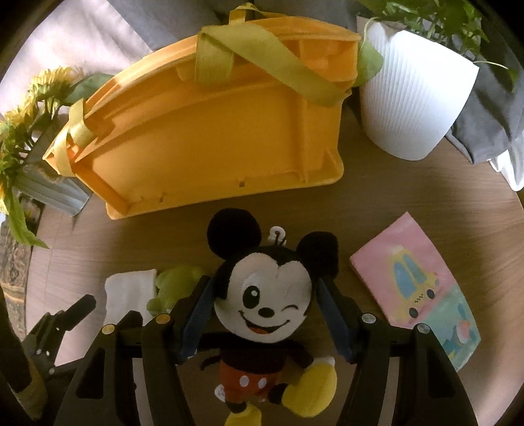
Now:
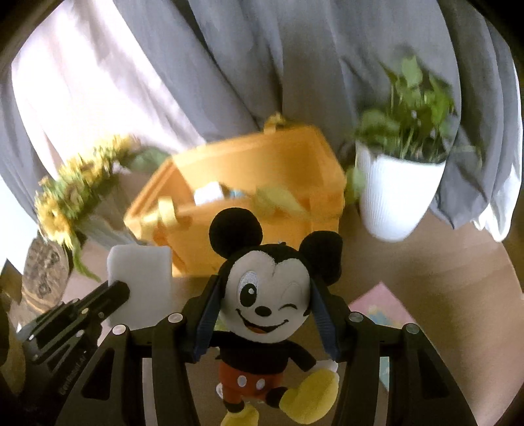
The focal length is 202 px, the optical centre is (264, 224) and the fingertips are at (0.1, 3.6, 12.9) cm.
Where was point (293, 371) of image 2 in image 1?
[291, 368]
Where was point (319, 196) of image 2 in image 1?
[317, 45]
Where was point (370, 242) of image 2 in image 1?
[375, 158]
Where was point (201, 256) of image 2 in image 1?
[140, 184]
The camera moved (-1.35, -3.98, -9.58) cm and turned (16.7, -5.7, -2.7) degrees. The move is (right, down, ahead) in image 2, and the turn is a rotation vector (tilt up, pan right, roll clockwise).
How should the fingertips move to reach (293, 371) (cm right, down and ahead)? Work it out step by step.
Match in image 1: (291, 368)
Lens distortion: too large to triangulate
Depth ≈ 19.2 cm
Right of the camera ≈ 3.4 cm
Down from the camera ≈ 17.4 cm
From the fingertips = (right, down, depth) − fingertips = (3.4, 17.4, 19.2) − (0.1, 3.6, 12.9) = (3.3, 13.8, 6.3) cm
Would the fingertips close on that exact spot? no
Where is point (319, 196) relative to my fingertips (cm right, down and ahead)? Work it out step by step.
Match in image 1: (317, 45)
Lens distortion: too large to triangulate
Depth ≈ 18.4 cm
Right of the camera ≈ 5.2 cm
Down from the camera ≈ -2.7 cm
From the fingertips = (right, down, depth) − fingertips = (5.2, -2.7, 18.4) − (0.1, 3.6, 12.9) = (5.1, -6.3, 5.5) cm
Would the fingertips close on that exact spot? no
